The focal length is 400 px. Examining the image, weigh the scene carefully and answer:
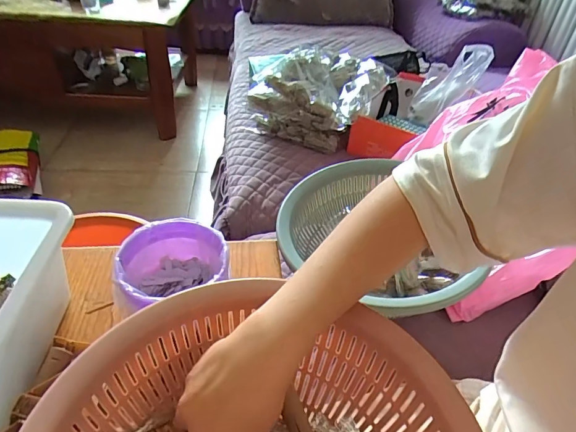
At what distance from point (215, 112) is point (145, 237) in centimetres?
150.5

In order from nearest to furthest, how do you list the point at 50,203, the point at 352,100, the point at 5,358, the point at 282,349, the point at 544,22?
the point at 282,349
the point at 5,358
the point at 50,203
the point at 352,100
the point at 544,22

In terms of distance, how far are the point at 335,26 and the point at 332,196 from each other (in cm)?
116.6

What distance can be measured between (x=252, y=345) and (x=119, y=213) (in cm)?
65.5

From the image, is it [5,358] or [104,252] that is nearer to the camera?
[5,358]

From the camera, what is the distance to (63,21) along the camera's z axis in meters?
1.449

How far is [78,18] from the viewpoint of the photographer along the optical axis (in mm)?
1416

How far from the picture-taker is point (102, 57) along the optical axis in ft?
5.947

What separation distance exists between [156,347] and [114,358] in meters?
0.039

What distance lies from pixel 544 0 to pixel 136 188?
5.020 ft

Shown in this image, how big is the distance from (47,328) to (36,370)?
4.1 cm

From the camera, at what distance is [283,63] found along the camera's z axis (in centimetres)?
85.7

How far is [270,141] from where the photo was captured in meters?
0.922

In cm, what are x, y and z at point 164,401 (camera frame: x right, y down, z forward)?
(-10.3, 15.5, 33.6)

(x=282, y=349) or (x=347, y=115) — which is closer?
(x=282, y=349)

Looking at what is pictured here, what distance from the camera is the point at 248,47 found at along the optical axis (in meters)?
1.425

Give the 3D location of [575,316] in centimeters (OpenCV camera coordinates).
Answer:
(19.8, 6.9, 27.7)

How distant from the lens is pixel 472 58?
794 millimetres

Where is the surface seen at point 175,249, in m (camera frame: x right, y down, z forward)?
(-0.126, 0.038, 0.454)

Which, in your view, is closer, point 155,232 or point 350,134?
point 155,232

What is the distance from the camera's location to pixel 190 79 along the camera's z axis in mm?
2134

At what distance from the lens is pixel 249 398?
0.857 feet

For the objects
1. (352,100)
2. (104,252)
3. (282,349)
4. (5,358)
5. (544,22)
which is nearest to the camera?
(282,349)
